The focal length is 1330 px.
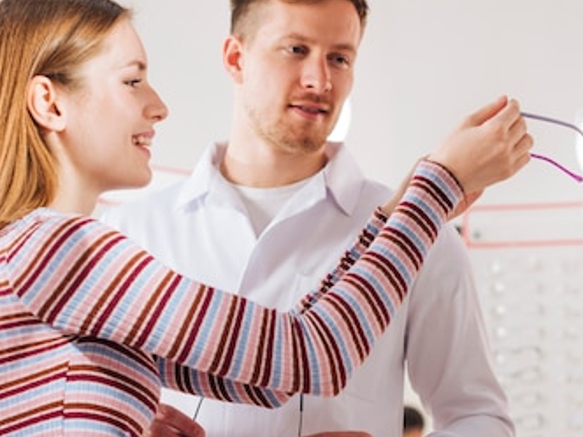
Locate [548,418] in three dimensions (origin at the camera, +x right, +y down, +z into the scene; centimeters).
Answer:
(84, 65, 430)

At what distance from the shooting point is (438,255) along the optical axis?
194 centimetres

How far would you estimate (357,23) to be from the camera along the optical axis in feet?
7.20

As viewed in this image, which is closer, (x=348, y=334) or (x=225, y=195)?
(x=348, y=334)

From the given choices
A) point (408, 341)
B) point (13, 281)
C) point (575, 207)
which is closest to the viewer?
point (13, 281)

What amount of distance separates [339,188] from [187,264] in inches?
10.1

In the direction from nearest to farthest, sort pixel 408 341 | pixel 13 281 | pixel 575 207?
pixel 13 281
pixel 408 341
pixel 575 207

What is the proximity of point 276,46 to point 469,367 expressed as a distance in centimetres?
62

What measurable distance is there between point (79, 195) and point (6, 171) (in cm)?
10

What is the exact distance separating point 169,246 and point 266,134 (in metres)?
0.25

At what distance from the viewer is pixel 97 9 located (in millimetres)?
1632

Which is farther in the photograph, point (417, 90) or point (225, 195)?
point (417, 90)

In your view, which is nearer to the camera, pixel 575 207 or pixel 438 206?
pixel 438 206

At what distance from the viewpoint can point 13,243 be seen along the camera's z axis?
4.59ft

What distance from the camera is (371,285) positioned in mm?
1436

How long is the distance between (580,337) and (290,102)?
98.8 inches

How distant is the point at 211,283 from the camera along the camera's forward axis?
196 centimetres

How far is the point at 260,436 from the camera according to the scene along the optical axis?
1.81 meters

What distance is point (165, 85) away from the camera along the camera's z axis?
431cm

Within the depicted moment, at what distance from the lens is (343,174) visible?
2.03m

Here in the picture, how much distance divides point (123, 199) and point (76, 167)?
233cm

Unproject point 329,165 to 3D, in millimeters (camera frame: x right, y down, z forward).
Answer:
(58, -81, 2040)

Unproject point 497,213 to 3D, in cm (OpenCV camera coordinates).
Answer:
(69, -2, 445)
